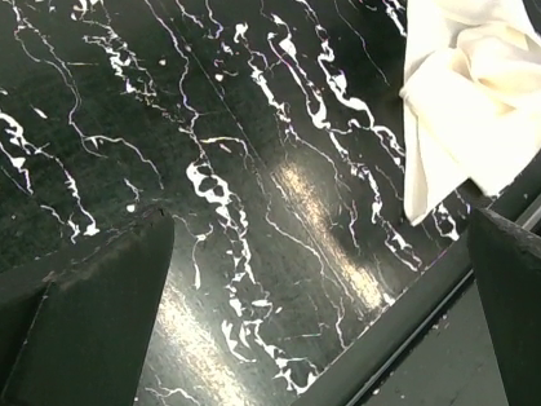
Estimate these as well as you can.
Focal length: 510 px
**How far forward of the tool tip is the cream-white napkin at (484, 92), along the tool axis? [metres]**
0.289

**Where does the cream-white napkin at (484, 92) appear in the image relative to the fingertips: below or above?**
above

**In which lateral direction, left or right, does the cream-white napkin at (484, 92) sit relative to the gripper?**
right

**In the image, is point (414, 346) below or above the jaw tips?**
below

